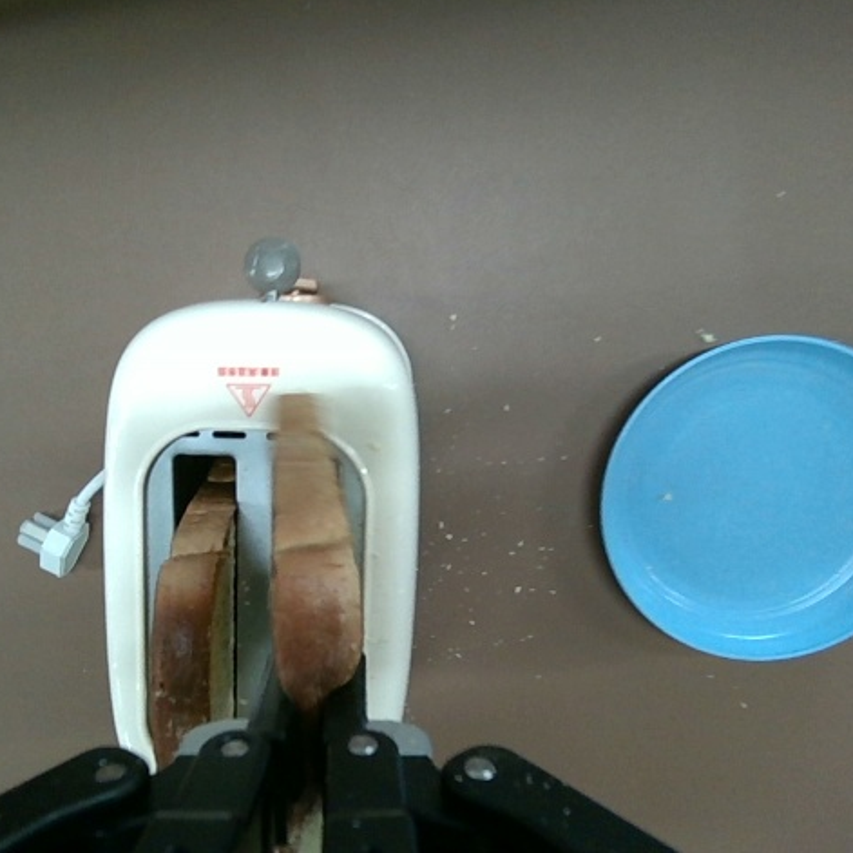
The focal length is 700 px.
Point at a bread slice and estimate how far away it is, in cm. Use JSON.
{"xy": [319, 636], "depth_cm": 13.7}
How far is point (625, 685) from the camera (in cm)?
45.7
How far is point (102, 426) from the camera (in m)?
0.439
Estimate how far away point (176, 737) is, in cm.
22.6
